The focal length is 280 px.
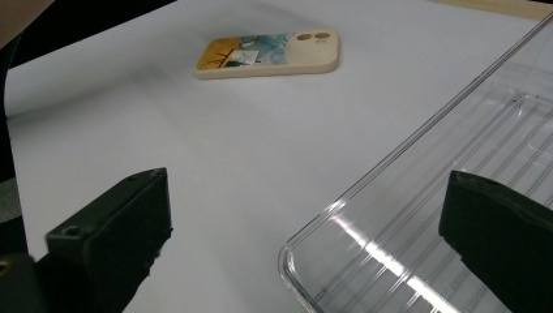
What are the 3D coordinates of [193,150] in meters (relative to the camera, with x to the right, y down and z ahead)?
(-0.076, -0.005, 0.261)

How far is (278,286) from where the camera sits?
172 millimetres

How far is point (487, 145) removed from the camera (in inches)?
8.16

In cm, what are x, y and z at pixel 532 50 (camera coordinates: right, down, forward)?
(24.0, -9.9, 26.3)

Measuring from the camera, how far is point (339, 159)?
22.4cm

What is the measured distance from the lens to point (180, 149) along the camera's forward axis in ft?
0.872

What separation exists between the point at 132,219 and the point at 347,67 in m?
0.278

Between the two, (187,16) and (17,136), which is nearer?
(17,136)

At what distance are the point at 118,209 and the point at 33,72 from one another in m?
0.536

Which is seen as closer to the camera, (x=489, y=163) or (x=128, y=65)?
(x=489, y=163)

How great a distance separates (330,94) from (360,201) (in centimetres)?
12.1

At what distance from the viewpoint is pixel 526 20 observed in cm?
29.6

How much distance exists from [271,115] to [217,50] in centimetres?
14.4

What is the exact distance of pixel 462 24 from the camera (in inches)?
12.29

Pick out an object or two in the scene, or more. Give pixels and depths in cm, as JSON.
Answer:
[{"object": "case", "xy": [270, 54], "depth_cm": 32.4}]

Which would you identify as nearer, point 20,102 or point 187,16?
point 20,102

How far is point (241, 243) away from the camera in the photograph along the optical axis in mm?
194

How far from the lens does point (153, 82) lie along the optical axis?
1.164ft
